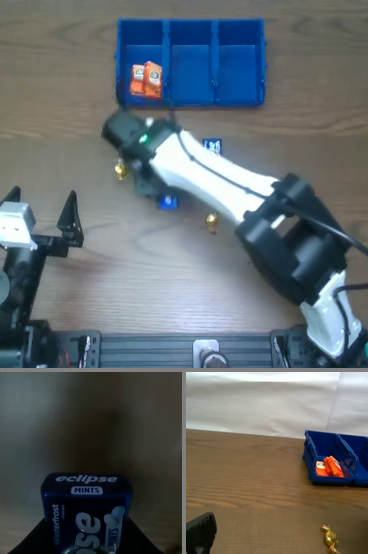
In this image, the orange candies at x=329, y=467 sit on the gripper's right.
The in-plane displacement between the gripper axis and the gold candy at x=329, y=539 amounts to six centimetres right and sixteen centimetres down.
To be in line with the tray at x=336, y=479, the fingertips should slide nine centimetres right.
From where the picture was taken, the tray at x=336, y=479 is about thirty-eight centimetres away.
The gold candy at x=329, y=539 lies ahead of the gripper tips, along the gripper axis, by twelve centimetres.
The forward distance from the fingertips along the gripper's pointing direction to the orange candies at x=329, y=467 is twenty-nine centimetres.
